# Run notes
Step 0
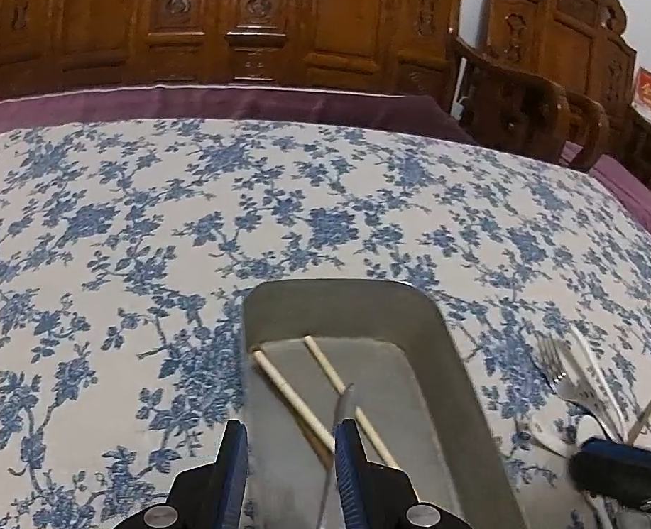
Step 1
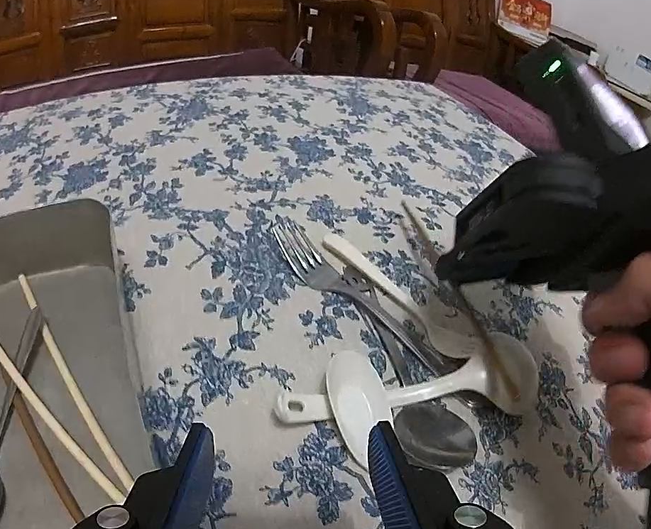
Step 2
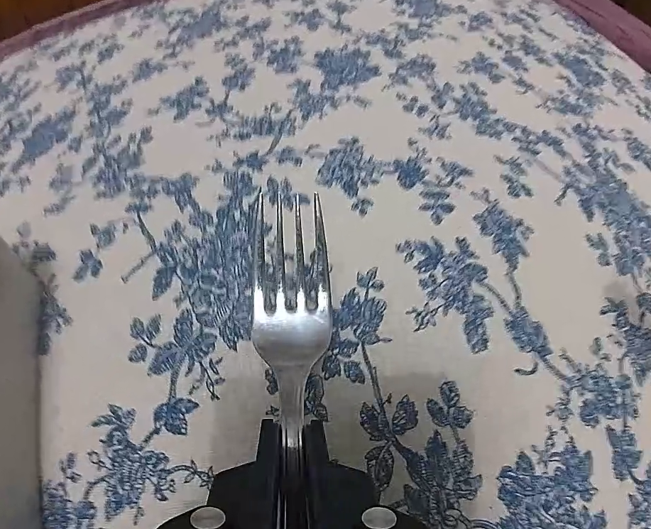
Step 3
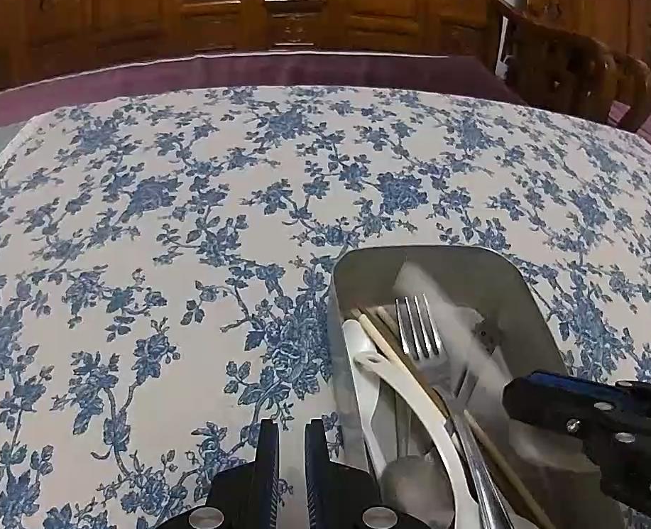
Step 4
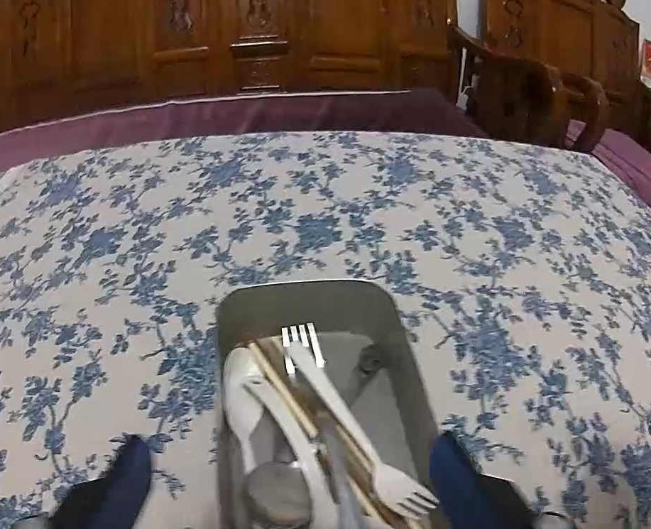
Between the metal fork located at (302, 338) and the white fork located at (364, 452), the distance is 0.093 m.
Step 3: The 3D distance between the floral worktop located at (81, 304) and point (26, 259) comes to 0.093 m.
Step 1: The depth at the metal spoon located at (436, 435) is 0.211 m.
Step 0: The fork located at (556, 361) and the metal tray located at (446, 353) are 0.145 m apart.
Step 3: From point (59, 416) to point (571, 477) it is 0.301 m.
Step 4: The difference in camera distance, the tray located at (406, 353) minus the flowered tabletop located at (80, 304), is -0.075 m.
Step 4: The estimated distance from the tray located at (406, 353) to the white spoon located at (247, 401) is 0.110 m.
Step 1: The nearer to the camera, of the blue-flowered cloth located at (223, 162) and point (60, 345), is point (60, 345).
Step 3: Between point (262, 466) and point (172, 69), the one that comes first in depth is point (262, 466).
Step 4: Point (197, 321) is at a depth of 0.347 m.
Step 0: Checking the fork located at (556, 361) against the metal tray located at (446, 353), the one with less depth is the metal tray.
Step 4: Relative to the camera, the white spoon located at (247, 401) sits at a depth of 0.276 m.
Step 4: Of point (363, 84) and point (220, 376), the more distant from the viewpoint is point (363, 84).
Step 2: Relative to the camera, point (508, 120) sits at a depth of 0.267 m.
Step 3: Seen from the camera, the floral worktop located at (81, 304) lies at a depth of 0.282 m.
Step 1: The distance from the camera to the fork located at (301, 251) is 0.318 m.
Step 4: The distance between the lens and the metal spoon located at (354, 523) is 0.216 m.
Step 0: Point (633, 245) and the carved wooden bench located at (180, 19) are 1.176 m apart.
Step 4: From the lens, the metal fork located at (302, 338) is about 0.308 m away.
